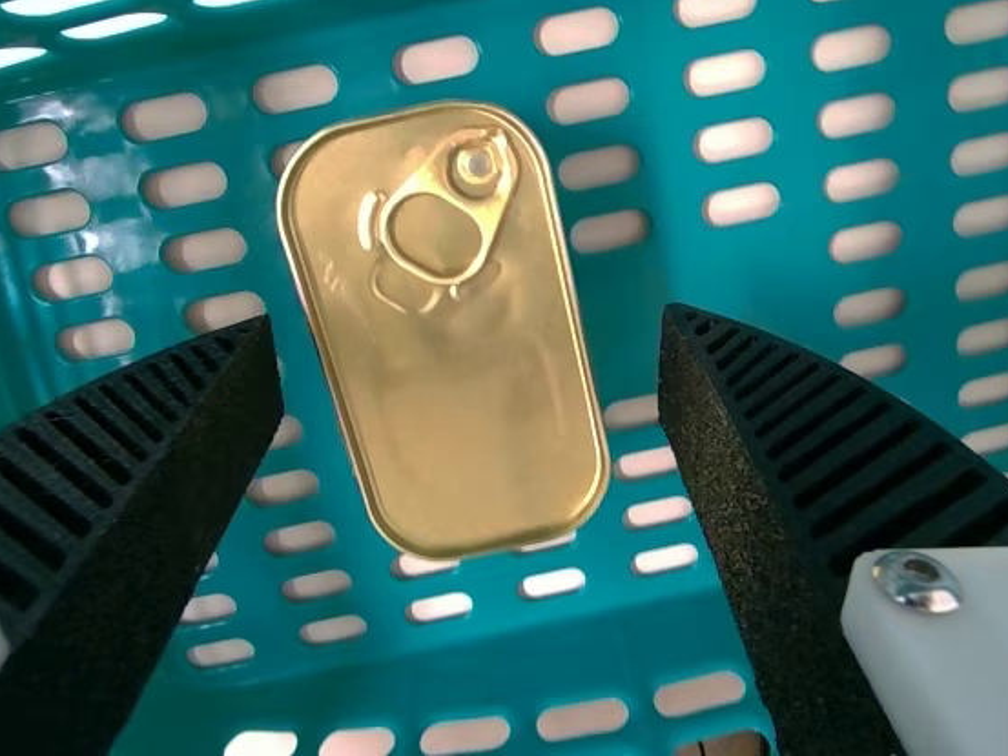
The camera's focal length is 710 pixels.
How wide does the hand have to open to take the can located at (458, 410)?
5.7 cm
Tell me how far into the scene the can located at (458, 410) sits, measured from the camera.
15.9 cm
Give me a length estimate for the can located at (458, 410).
10.1 cm
